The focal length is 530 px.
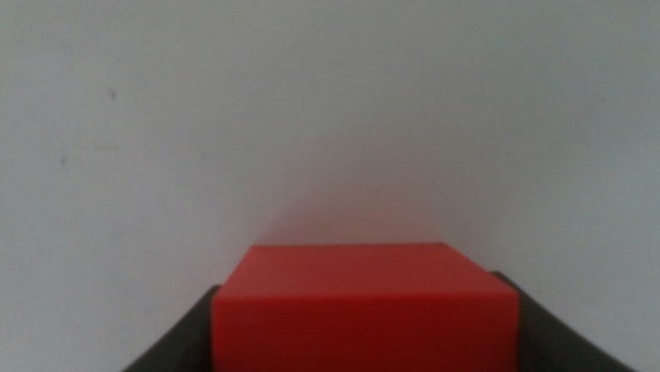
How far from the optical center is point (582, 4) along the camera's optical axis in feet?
0.483

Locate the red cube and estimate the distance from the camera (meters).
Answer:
(365, 319), 0.098 meters

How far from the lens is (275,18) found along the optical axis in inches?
5.46

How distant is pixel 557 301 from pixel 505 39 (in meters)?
0.078

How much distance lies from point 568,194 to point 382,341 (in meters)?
0.085

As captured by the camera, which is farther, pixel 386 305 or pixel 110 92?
pixel 110 92

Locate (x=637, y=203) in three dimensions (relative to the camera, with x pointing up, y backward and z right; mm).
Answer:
(-5, -155, 90)

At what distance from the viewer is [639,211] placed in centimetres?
15.5

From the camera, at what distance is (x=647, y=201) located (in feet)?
0.507

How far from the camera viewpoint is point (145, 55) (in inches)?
5.35

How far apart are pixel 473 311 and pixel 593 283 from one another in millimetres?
77

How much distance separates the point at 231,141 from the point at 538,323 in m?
0.085

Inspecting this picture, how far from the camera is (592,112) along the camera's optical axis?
15.1cm

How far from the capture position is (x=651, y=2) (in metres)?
0.148

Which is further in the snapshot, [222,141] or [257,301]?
[222,141]

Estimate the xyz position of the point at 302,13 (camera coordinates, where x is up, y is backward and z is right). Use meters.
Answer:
(0.045, -0.139, -0.007)

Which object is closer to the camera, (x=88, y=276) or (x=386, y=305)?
(x=386, y=305)

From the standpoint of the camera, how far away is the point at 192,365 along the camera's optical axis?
8.7 cm
